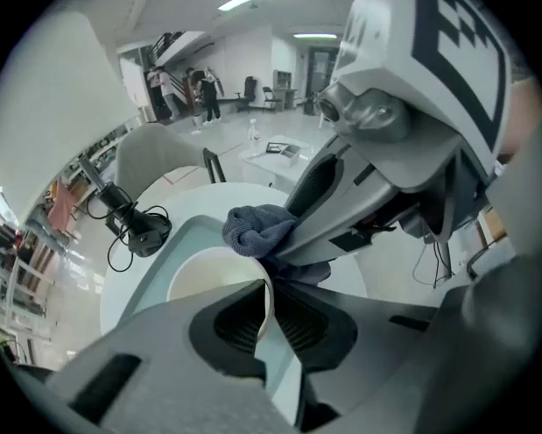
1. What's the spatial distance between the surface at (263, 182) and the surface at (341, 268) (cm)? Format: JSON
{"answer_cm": 80.2}
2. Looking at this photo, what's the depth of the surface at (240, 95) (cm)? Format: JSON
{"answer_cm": 316.6}
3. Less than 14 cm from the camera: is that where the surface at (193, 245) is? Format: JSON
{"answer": false}
